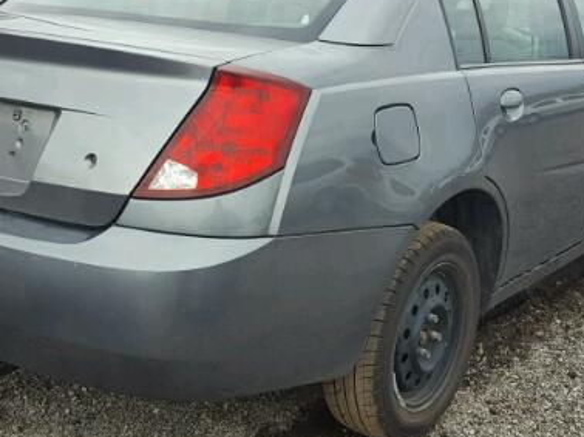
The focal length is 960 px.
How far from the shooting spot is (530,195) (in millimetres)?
3127

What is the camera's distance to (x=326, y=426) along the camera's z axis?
2.94 m

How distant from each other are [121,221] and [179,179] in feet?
0.54

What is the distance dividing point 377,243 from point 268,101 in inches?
18.8

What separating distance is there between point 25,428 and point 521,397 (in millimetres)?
1577

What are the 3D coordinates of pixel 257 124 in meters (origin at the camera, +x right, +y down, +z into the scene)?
(-0.08, -0.21, 2.17)

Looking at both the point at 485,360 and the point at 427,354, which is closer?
the point at 427,354

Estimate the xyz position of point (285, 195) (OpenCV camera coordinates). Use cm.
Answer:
(-2, -5, 217)

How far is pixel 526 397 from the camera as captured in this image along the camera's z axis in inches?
127

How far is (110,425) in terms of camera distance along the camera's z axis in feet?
9.46

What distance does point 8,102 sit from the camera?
2.31 meters

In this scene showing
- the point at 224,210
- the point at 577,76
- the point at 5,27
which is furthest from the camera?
the point at 577,76

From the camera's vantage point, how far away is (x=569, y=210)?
11.3 feet

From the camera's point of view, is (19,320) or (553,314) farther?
(553,314)

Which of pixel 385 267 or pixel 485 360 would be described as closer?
pixel 385 267

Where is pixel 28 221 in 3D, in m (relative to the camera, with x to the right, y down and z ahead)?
(-0.62, 0.01, 2.26)

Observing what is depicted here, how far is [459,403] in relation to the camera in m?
3.14

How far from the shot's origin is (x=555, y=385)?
3.31m

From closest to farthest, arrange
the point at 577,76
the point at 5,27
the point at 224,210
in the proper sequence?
the point at 224,210
the point at 5,27
the point at 577,76

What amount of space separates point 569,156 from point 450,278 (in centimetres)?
79

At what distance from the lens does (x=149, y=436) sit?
284 centimetres

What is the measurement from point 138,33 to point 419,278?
1.00m

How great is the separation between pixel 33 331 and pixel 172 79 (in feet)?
2.16
